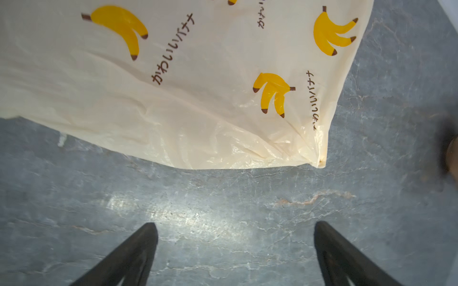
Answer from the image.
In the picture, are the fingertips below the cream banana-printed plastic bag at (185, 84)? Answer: Yes.
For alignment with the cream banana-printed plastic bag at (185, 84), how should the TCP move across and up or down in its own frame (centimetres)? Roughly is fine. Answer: Aligning the claw with the cream banana-printed plastic bag at (185, 84) in the gripper frame takes 5 cm left and 6 cm up.
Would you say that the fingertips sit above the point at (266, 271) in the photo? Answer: Yes.
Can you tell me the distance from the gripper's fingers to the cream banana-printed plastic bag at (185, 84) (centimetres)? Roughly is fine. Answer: About 14 cm from the cream banana-printed plastic bag at (185, 84).
